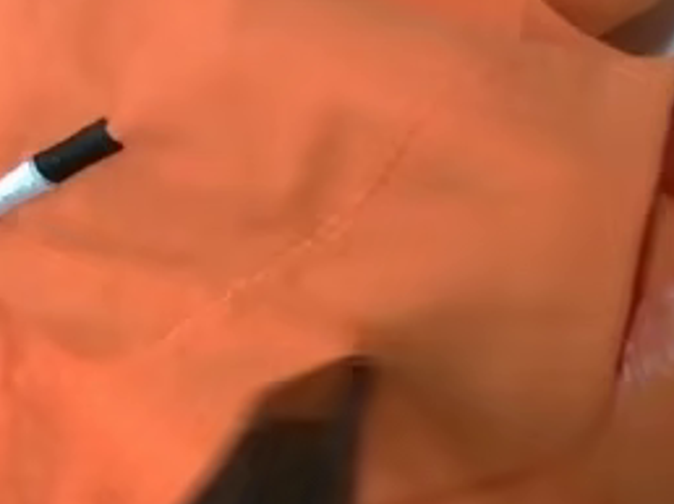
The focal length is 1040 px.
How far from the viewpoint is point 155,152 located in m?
0.109

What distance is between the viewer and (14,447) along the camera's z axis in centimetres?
12.2

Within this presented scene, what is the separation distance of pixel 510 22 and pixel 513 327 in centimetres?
5.6

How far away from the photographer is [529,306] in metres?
0.096

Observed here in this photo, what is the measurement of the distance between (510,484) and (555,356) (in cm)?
1.5

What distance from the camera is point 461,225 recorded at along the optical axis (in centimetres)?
9.8

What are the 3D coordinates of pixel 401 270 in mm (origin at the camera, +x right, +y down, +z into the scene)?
(6, 2, 100)

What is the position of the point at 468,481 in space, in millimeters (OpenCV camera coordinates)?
(14, 23, 103)

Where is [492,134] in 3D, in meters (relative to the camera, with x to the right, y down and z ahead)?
(0.015, -0.011, 0.096)

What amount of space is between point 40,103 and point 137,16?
1.4cm

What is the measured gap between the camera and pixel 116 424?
0.392ft

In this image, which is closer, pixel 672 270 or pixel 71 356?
pixel 672 270

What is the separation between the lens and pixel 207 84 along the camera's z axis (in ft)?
0.344

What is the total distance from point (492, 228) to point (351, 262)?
0.015 meters

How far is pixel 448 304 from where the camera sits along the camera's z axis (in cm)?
9.8

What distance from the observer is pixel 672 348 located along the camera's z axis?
0.090 metres

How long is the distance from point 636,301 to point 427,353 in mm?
21

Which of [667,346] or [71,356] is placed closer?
[667,346]

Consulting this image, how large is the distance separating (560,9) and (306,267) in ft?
0.163

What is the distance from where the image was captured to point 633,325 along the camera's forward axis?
94mm
